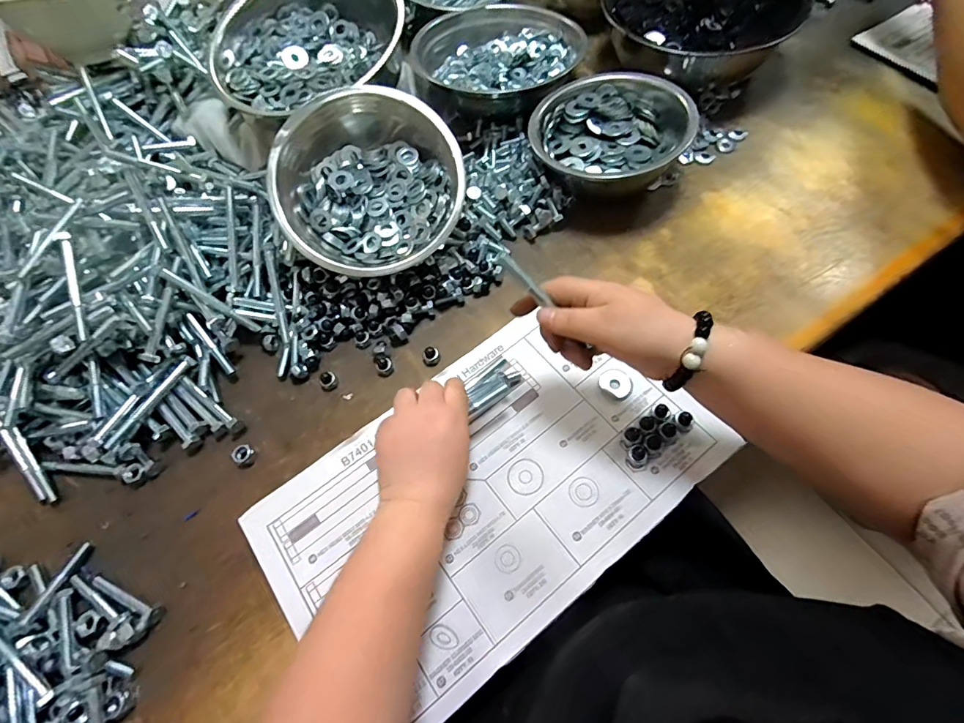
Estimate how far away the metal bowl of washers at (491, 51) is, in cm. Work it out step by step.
Edges: (408, 58), (584, 58)
Real size ≈ 23.4 cm
Size in pixels = 584 − 408 = 176 px
Focal length ≈ 440 px
Depth = focal length × real size / size in pixels = 440 × 23.4 / 176 = 58.5 cm
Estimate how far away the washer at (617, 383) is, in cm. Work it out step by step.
Edges: (601, 374), (628, 396)
Real size ≈ 3.3 cm
Size in pixels = √((628 − 601)² + (396 − 374)²) = 35 px
Depth = focal length × real size / size in pixels = 440 × 3.3 / 35 = 41.5 cm
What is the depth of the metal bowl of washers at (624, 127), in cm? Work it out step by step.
Edges: (527, 128), (699, 128)
Real size ≈ 19.8 cm
Size in pixels = 699 − 527 = 172 px
Depth = focal length × real size / size in pixels = 440 × 19.8 / 172 = 50.7 cm
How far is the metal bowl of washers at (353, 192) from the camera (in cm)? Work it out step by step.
Edges: (266, 181), (466, 181)
Real size ≈ 21.1 cm
Size in pixels = 466 − 266 = 200 px
Depth = focal length × real size / size in pixels = 440 × 21.1 / 200 = 46.4 cm
